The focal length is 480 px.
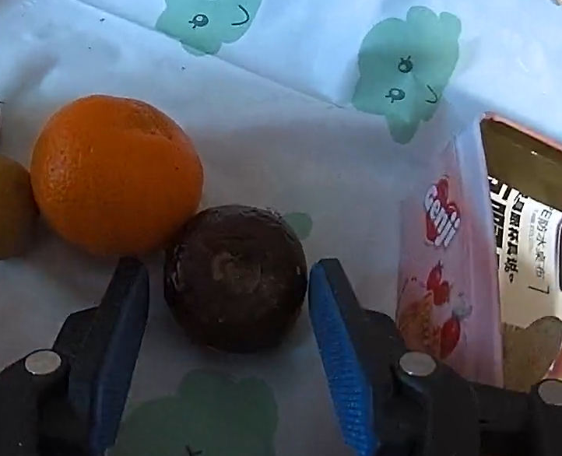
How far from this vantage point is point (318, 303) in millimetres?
113

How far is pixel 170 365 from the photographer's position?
120 millimetres

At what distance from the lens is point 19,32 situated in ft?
0.53

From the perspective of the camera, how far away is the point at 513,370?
132mm

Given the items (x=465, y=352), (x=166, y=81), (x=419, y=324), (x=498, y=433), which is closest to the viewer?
(x=498, y=433)

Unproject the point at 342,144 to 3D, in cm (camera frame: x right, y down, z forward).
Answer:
(2.3, -3.1, 17.7)

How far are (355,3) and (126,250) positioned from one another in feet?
0.46

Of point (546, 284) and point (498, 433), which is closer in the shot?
point (498, 433)

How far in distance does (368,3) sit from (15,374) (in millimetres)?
186

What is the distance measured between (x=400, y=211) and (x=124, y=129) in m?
0.11

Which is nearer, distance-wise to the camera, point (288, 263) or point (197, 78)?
point (288, 263)

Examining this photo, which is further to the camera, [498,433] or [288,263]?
[288,263]

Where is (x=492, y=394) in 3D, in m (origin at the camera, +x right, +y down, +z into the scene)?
(0.039, 0.032, 0.079)

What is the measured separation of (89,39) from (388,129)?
12.7cm

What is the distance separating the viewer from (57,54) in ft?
0.54

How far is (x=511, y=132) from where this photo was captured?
15.2 cm

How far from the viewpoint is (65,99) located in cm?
15.5

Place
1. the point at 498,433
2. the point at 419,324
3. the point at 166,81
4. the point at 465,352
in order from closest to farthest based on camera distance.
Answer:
the point at 498,433 → the point at 465,352 → the point at 419,324 → the point at 166,81

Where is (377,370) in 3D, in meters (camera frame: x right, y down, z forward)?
(0.017, 0.026, 0.082)

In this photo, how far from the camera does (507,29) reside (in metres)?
0.19

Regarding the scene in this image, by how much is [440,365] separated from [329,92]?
0.14 metres

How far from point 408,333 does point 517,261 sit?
6.8 cm

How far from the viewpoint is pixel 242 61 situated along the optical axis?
0.19 metres
